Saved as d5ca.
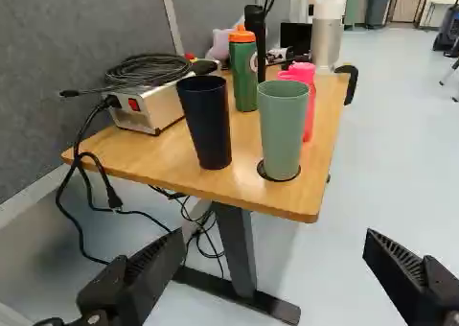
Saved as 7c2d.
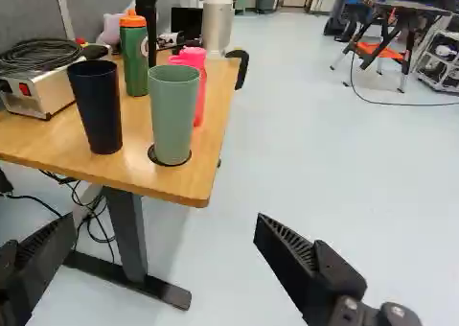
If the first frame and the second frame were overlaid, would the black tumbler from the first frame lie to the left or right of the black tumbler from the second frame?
right
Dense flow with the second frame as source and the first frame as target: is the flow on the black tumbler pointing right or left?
right
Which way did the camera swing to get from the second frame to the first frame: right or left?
left
